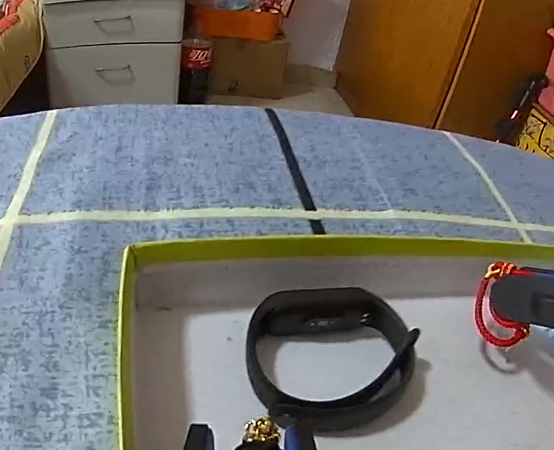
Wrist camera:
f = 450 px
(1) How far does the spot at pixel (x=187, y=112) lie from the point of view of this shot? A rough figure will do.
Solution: About 12 inches
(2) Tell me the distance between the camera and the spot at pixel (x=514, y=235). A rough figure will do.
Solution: About 11 inches
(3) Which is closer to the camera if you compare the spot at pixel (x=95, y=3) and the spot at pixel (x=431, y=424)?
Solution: The spot at pixel (x=431, y=424)
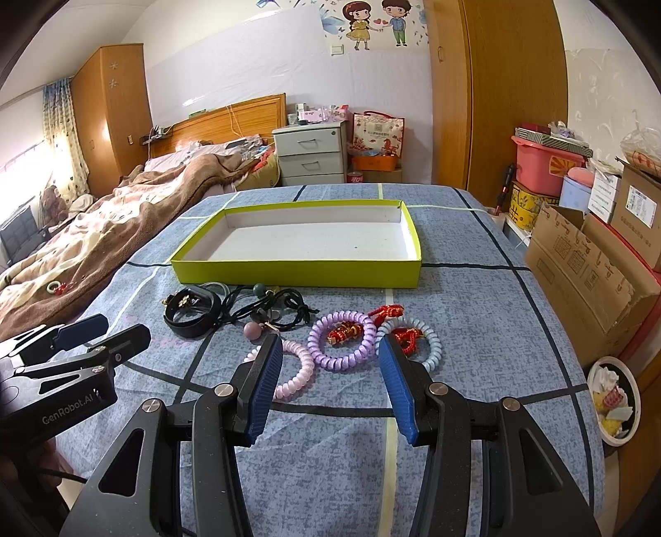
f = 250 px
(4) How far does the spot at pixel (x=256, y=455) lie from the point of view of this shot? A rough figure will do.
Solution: About 5 inches
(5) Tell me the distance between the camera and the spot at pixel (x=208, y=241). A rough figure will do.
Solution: About 13 inches
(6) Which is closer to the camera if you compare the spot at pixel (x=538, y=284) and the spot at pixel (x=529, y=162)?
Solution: The spot at pixel (x=538, y=284)
